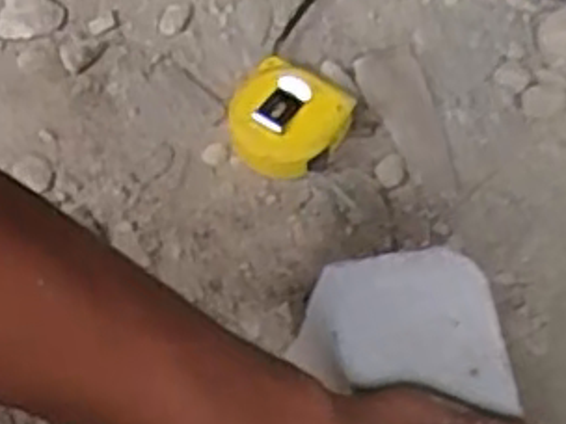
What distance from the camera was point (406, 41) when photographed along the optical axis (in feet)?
2.557

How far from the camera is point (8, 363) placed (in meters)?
0.369

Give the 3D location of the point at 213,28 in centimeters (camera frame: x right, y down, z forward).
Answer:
(-5.1, -13.3, 77.8)

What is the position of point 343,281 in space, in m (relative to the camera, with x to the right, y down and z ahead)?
(0.028, 0.032, 0.492)

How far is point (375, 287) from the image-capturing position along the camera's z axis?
0.489 metres

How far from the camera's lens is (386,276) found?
49.0 cm

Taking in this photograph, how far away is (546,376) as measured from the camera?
694 millimetres

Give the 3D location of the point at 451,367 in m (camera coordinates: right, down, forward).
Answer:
(0.075, 0.070, 0.477)

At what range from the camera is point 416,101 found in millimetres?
762

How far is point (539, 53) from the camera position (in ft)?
2.513

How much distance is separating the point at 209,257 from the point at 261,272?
36 mm

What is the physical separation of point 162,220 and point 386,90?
7.32 inches

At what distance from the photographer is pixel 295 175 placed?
72.4cm

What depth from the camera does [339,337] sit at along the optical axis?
484 millimetres
